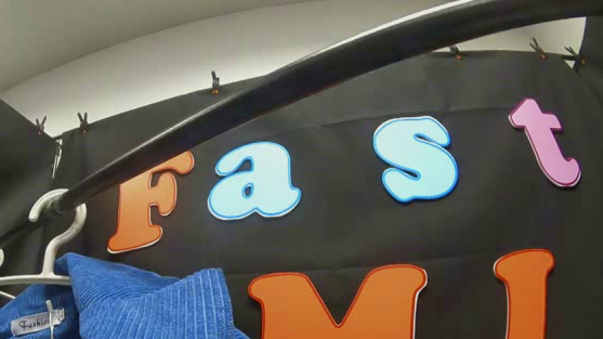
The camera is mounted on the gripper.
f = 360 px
Length of the straight line joining the black rail near (298, 82) and the point at (233, 104) in millimetres? Return JSON.
=> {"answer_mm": 34}
If you measured straight from the point at (438, 282) to the point at (17, 160) with a ruler, what would you get in millimetres? Return JSON.
=> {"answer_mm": 1167}
Could you tell me how far apart the point at (52, 31) and the point at (273, 324) really are in millimetres? Return JSON.
=> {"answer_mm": 2361}
Could you check if the black rail near (298, 82) is closer to the camera than 97 mm? Return JSON.
=> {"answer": false}
